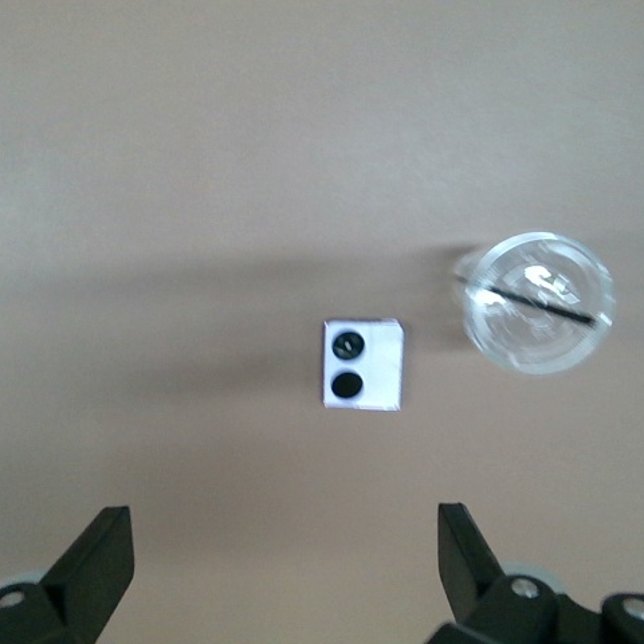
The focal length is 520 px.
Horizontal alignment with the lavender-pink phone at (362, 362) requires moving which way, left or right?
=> Right!
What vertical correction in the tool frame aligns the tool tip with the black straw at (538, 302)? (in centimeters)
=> Go 5.2 centimeters up.
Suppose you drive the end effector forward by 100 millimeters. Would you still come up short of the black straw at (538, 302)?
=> yes
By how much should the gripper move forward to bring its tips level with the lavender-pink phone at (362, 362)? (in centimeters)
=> Roughly 33.7 centimeters.
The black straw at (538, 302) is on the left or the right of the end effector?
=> Pretty sure it's right.
